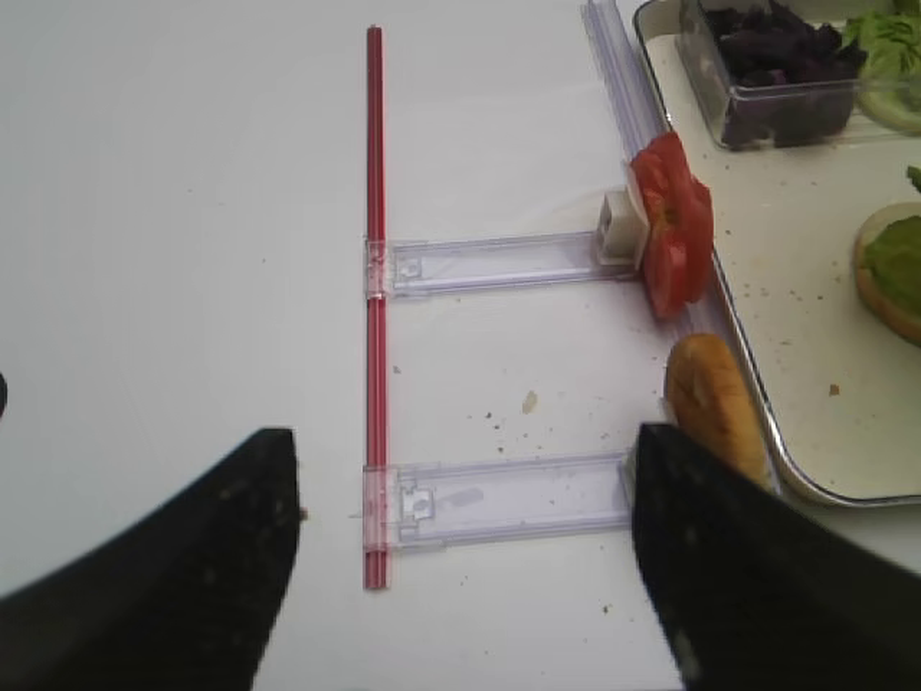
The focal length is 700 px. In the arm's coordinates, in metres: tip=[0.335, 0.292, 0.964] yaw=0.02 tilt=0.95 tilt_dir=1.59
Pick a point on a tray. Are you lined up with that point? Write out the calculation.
Tray: pixel (805, 359)
Going straight down, the gripper lands at: (462, 647)
Offset right in the picture ≈ 0.166 m
Offset up in the picture ≈ 0.125 m
Picture right, in the arm's axes = (cos(yaw), sin(yaw)) = (cos(0.02), sin(0.02)) = (1.000, 0.020)
Picture up, in the arm's axes = (-sin(yaw), cos(yaw)) = (-0.020, 1.000)
Move = offset right × picture right + offset up × picture up = 0.166 × (1.000, 0.020) + 0.125 × (-0.020, 1.000) = (0.164, 0.128) m
New position = tip + move = (0.335, 0.292) + (0.164, 0.128) = (0.499, 0.420) m
Length of the move = √(0.164² + 0.128²) = 0.208 m
Lined up (within 0.02 m)? 0.208 ≥ 0.02, so no
